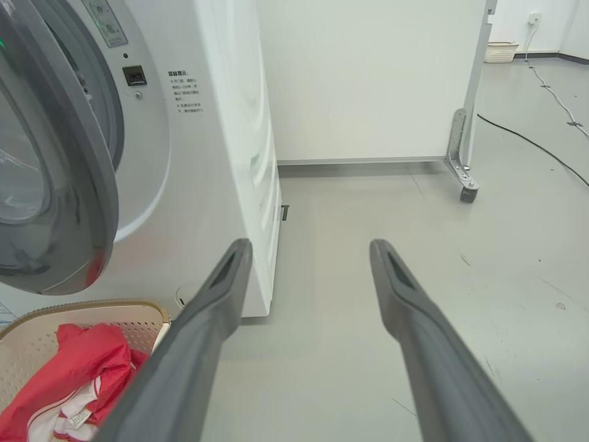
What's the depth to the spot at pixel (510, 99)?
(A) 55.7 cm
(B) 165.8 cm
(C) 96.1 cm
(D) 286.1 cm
B
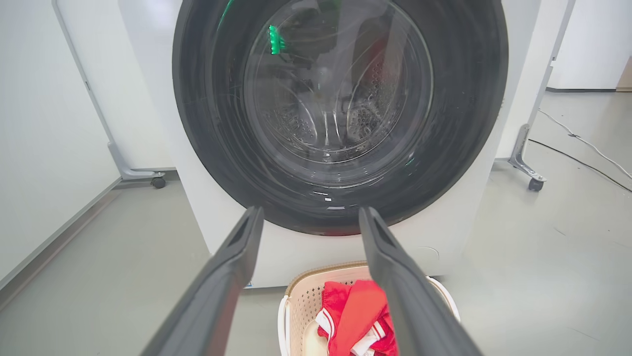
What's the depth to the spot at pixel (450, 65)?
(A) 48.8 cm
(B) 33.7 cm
B
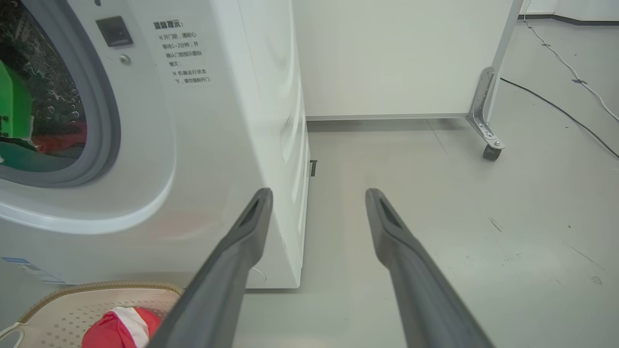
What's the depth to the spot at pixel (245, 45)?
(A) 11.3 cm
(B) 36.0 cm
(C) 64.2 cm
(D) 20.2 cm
D
